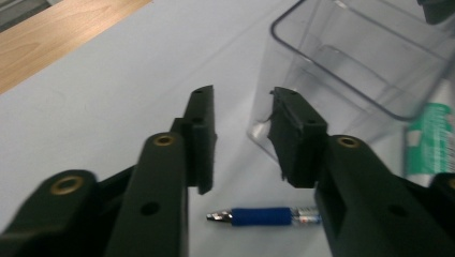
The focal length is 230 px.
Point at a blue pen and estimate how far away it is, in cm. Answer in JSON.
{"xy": [278, 216], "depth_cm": 14.7}
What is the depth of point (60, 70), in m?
0.20
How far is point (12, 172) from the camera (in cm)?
16.5
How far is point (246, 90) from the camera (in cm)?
19.8
